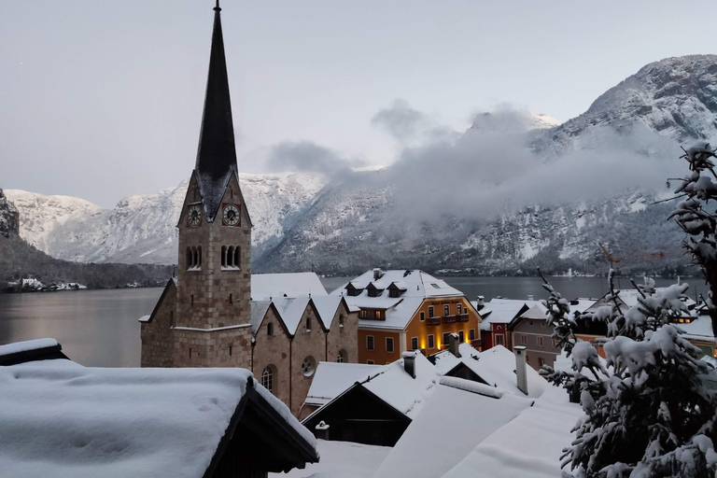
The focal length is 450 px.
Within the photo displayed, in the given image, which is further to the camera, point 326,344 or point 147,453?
point 326,344

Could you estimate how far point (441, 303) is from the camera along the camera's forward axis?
47.0m

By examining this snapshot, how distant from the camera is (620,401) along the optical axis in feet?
13.7

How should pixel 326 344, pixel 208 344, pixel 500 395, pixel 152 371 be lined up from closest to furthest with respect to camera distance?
pixel 152 371 → pixel 500 395 → pixel 208 344 → pixel 326 344

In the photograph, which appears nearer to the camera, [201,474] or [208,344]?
[201,474]

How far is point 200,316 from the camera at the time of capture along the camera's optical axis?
26281 mm

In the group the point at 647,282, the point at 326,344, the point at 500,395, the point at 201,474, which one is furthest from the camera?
the point at 326,344

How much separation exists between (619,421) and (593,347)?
73 centimetres

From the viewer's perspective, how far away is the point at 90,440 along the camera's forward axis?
130 inches

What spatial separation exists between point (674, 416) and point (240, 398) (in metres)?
3.98

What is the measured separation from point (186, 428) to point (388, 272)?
51.3 meters

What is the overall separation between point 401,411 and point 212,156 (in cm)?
1849

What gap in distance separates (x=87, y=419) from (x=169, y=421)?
66cm

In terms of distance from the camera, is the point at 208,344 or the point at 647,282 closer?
the point at 647,282

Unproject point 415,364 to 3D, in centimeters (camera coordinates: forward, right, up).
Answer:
(2602, 331, -724)

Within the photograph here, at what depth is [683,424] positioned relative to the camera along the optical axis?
4.38 meters

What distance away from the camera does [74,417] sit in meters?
3.47

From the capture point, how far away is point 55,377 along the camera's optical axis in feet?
14.6

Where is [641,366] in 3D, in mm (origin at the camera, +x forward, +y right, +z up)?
(3799, 2387, -1074)

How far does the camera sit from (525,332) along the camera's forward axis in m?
48.0

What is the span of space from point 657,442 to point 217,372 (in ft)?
13.1

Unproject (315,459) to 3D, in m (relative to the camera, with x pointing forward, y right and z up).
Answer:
(5.42, -0.52, -2.65)

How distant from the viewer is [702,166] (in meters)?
4.33
